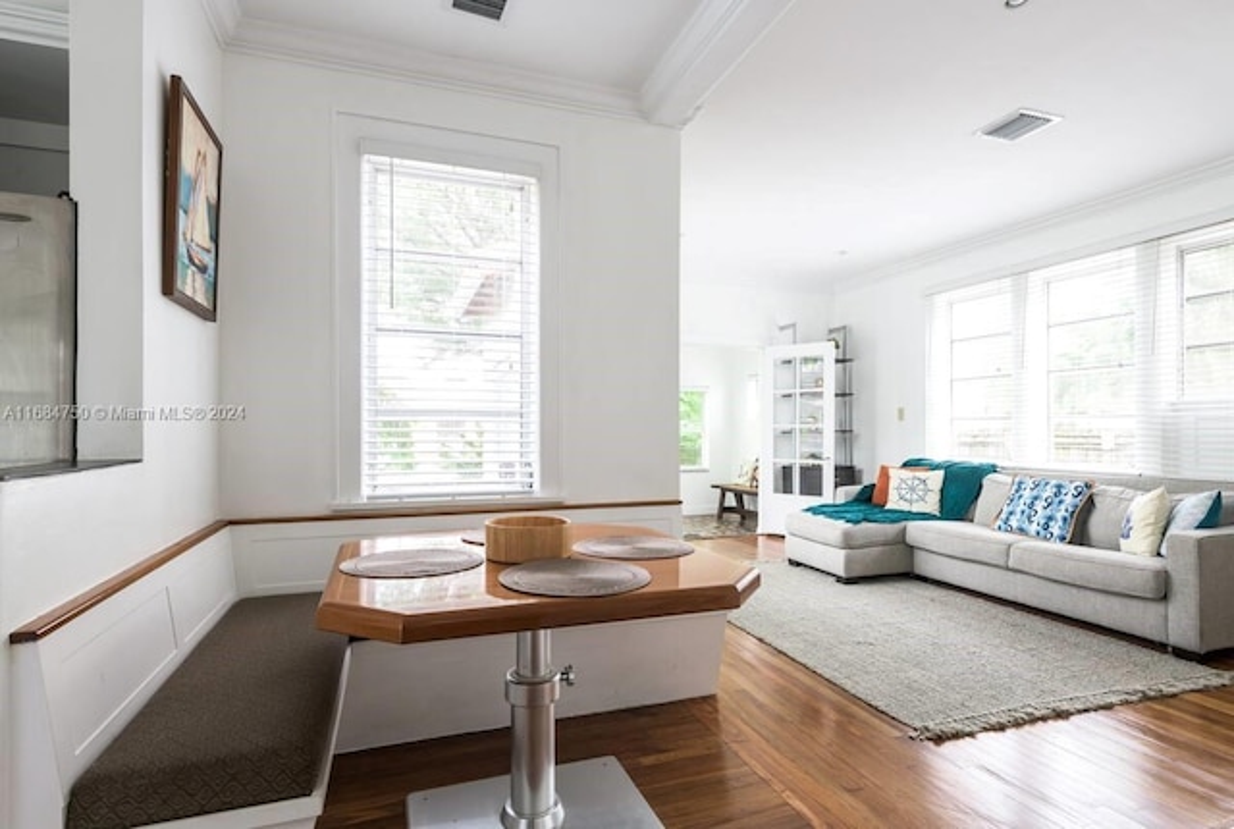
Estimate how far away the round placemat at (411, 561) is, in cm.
156.7
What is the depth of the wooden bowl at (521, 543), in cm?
159.9
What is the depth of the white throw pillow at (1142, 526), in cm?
349.0
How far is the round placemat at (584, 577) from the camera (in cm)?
141.6
